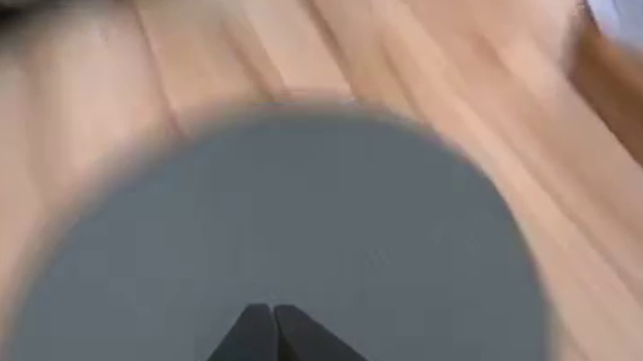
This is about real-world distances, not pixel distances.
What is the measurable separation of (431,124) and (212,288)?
18.5cm

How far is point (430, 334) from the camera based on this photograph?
33.6 centimetres

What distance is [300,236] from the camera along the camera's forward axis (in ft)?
1.276

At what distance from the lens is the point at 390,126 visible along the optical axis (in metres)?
0.424

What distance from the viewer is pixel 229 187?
1.397ft

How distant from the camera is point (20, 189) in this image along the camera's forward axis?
47.9cm

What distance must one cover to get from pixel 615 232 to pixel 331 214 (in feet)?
0.524

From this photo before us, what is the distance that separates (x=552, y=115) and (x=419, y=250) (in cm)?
12.4

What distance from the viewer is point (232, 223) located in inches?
15.99

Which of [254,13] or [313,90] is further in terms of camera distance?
[254,13]

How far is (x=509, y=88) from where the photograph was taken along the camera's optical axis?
422mm

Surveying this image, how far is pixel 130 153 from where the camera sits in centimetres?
47.0

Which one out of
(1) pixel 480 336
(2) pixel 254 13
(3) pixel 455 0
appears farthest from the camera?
(2) pixel 254 13

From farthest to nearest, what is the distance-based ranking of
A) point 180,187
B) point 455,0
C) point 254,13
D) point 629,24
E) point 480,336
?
point 254,13, point 455,0, point 180,187, point 629,24, point 480,336

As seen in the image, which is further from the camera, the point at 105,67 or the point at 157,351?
the point at 105,67

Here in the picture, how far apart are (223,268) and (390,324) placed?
11.7 cm

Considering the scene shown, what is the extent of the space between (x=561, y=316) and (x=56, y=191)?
0.381m

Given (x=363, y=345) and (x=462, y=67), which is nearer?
(x=363, y=345)

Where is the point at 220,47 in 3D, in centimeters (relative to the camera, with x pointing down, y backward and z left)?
(-11.6, -51.6, 9.0)

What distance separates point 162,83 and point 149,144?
0.068m

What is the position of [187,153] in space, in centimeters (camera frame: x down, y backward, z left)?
(-2.1, -45.4, 10.6)

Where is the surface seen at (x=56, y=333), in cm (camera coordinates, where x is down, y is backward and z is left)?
(11.0, -38.8, 19.0)

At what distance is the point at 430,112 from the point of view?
42.6cm
